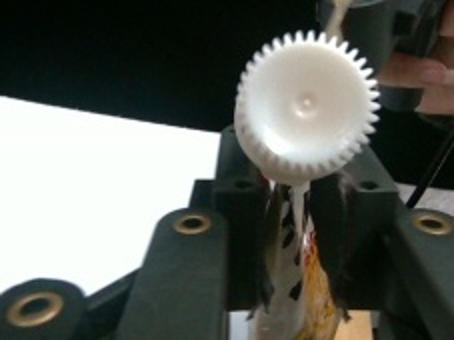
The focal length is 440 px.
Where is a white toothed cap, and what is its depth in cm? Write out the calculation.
Pixel: (307, 107)
Endpoints: (247, 155), (357, 58)
Size in pixels = √((357 - 247)² + (155 - 58)²) = 147 px
Real size ≈ 2.5 cm
Depth = focal length · real size / size in pixels = 440 · 2.5 / 147 = 7.5 cm
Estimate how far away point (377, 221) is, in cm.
7.9
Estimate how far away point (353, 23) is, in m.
0.11
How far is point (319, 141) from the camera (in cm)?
7.3
